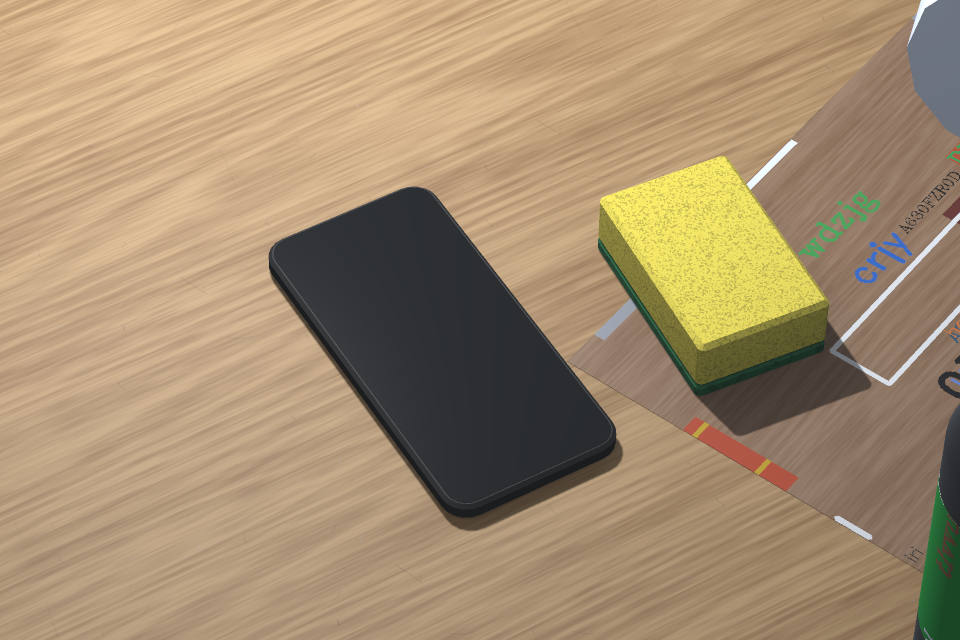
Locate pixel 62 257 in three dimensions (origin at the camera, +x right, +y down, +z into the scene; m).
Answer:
(-0.167, -0.025, 1.567)

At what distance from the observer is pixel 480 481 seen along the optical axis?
148.4cm

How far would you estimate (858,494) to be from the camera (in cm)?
149.2

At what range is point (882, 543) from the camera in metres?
1.477

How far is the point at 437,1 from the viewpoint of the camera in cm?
166.4

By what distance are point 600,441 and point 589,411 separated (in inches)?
0.60

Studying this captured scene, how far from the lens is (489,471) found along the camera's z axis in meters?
1.488

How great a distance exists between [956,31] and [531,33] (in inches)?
9.04

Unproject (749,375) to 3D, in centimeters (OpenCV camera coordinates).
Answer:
(10.5, 2.2, 152.7)

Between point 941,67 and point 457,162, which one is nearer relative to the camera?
point 941,67

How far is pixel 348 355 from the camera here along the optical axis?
1525mm

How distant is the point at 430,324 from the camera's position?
153.5 centimetres

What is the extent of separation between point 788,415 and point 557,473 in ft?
0.315

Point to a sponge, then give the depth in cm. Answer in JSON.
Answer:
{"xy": [712, 275], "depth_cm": 152.4}

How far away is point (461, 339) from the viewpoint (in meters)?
1.530

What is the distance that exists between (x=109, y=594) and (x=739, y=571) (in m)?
0.235

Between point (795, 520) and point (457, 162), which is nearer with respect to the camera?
point (795, 520)
